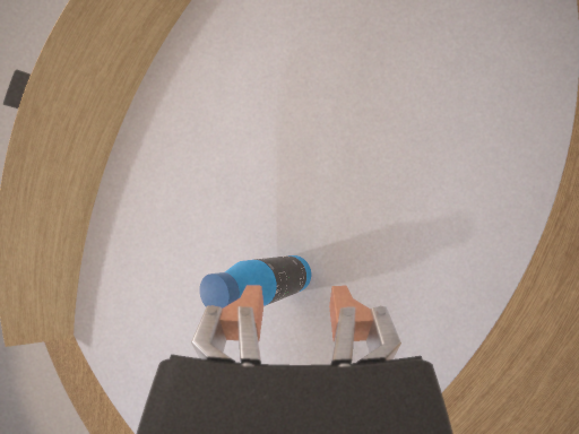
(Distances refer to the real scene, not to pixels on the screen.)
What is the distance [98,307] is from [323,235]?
0.620m

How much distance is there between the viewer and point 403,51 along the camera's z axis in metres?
0.275

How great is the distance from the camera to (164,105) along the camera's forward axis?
46.9 centimetres

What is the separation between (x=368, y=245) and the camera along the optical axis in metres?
0.283

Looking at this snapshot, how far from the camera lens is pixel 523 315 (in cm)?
67.5

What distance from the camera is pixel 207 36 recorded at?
439 millimetres

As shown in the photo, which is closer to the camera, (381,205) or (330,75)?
(381,205)

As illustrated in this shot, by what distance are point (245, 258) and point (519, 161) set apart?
35.5 cm

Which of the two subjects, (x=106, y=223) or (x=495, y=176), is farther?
(x=106, y=223)

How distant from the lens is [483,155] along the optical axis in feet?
0.761

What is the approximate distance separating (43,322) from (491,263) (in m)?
1.052

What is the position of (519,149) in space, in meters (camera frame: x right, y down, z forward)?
(0.250, -0.073, 0.212)

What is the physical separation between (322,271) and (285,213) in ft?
0.278

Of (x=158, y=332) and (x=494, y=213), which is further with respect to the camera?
(x=158, y=332)

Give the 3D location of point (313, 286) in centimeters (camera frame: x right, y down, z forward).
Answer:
(2.8, 8.1, 30.7)

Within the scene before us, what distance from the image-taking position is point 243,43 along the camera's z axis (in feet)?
1.284

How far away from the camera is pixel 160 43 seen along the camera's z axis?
51.1 centimetres
